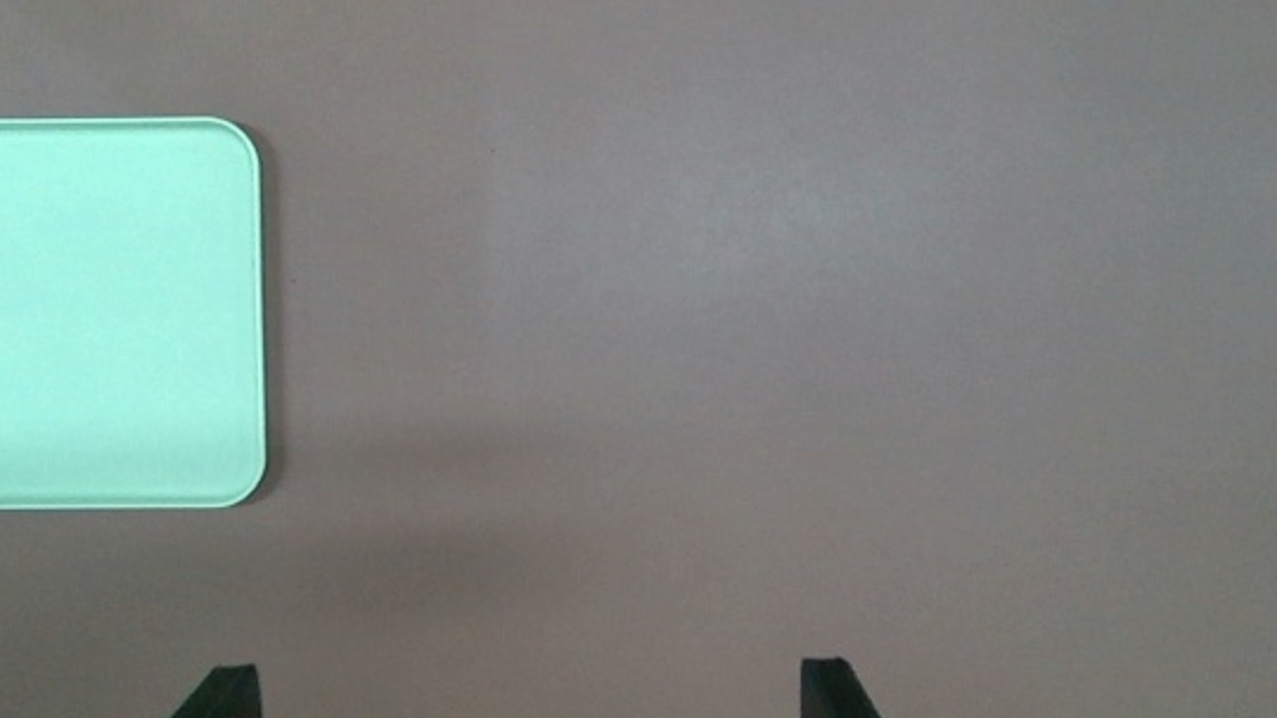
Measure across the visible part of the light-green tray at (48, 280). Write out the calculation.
Real span ≈ 26.7 cm
Edge pixels: (47, 122), (47, 505)
Span in the image = 505 - 122 = 383 px
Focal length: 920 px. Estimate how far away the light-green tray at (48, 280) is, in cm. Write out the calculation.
Distance = focal length * real span / span in the image = 920 * 26.7 / 383 = 64.1 cm
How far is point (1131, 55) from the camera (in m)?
0.624
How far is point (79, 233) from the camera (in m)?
0.630
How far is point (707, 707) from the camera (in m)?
0.646
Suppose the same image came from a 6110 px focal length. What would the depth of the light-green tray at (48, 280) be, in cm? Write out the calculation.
Distance = focal length * real span / span in the image = 6110 * 26.7 / 383 = 425.9 cm
